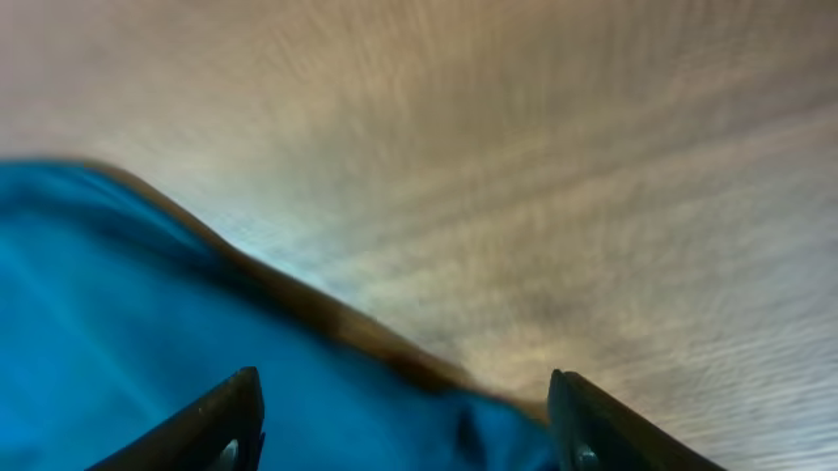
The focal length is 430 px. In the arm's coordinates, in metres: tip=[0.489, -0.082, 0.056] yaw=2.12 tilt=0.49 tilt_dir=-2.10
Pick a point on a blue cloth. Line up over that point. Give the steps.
Blue cloth: at (132, 326)
Where the gripper would land: (458, 327)
Offset right in the image ≈ -0.153 m
Offset up in the image ≈ -0.009 m
Image right, in the arm's axes = (cos(yaw), sin(yaw)) = (cos(2.12), sin(2.12)) = (-0.522, 0.853)
Image up, in the arm's axes = (-sin(yaw), cos(yaw)) = (-0.853, -0.522)
Move = offset right * image right + offset up * image up = -0.153 * (-0.522, 0.853) + (-0.009) * (-0.853, -0.522) = (0.088, -0.126) m
Goal = tip + move = (0.489, -0.082) + (0.088, -0.126) = (0.577, -0.208) m
Length of the move = sqrt(0.088^2 + (-0.126)^2) = 0.154 m
Lined up before moving (within 0.02 m)? 0.154 >= 0.02, so no
